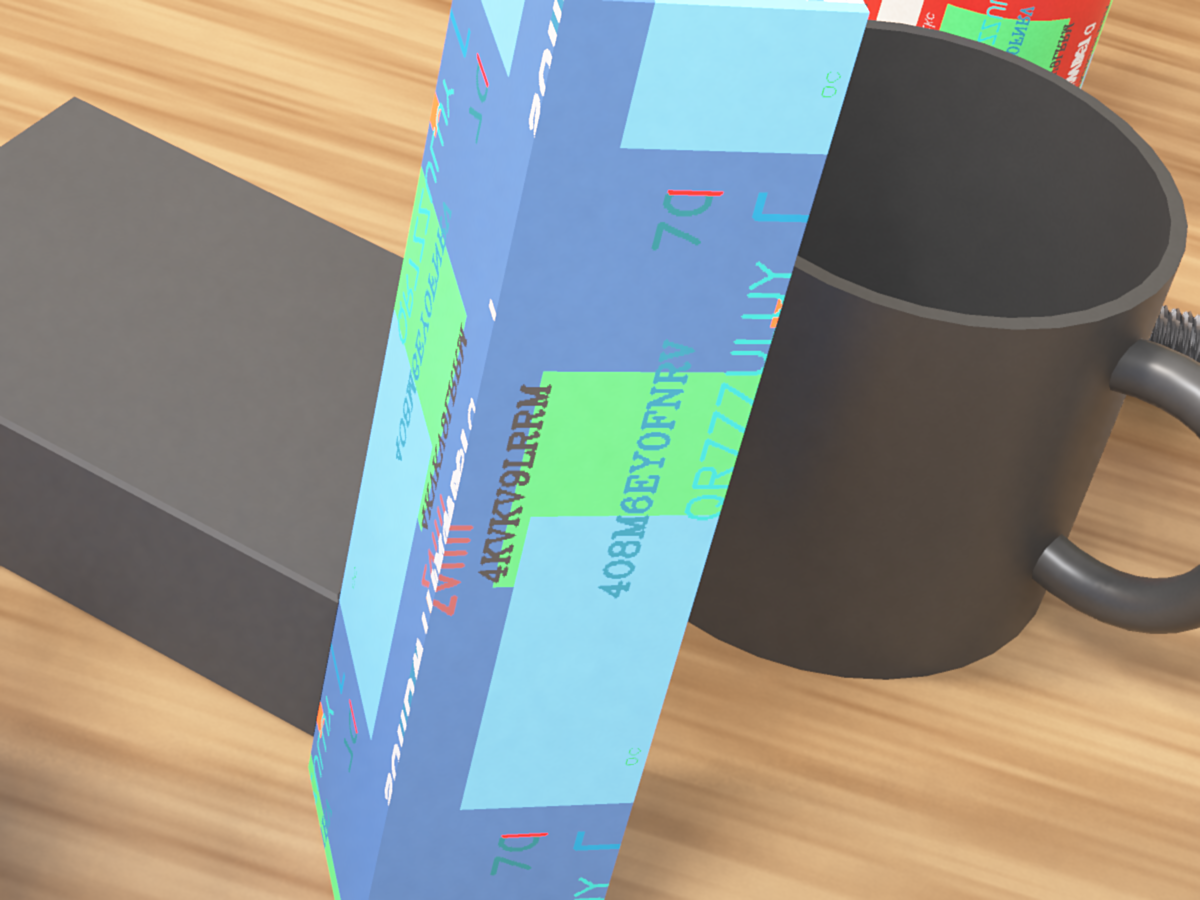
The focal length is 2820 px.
Q1. How far does the camera sit from the box @ 184,400?
A1. 0.478 m, roughly.

Q2. Need depth of point 733,686 from the camera.
A2. It's 0.499 m away.

Q3. How far apart, point to point, are point 889,648 and the box @ 184,400?
A3. 0.132 m or so.

